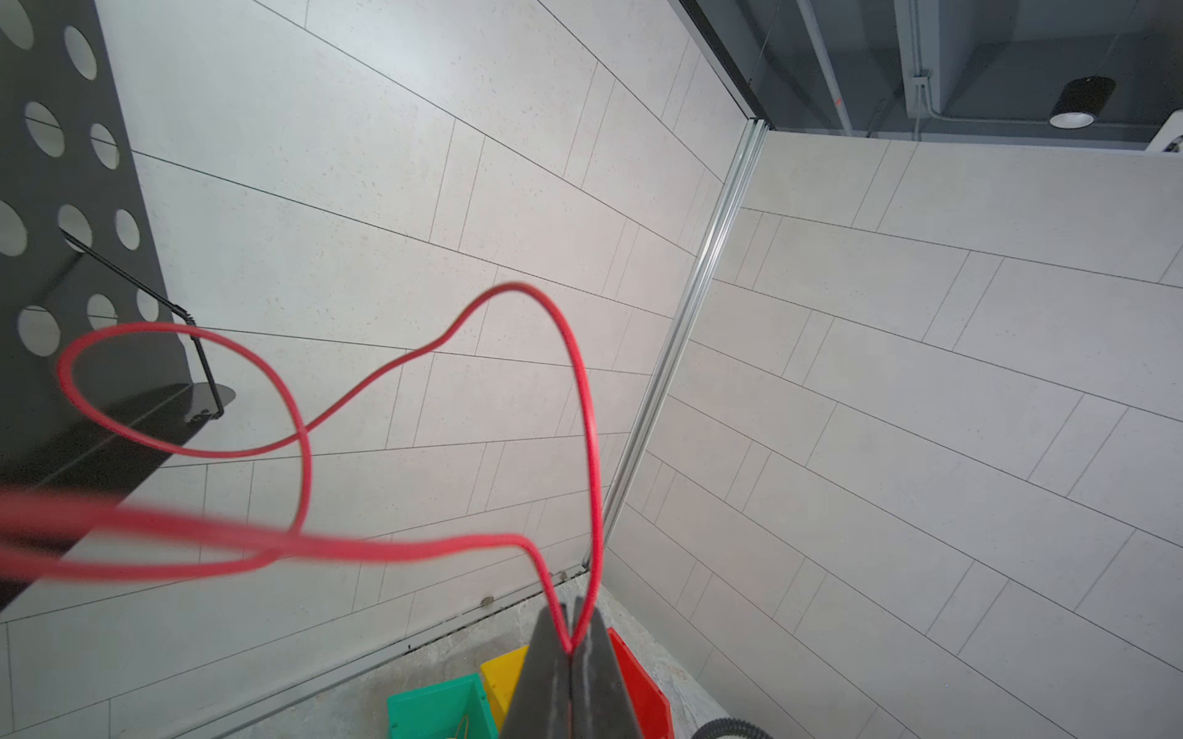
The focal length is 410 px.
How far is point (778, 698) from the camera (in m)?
0.725
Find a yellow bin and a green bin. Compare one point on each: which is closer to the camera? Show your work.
Yellow bin: at (503, 668), depth: about 58.9 cm
Green bin: at (429, 712), depth: about 52.8 cm
Compare the depths: 52.8 < 58.9
Closer to the camera: green bin
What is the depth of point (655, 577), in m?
0.894
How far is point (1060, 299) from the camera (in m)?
0.520
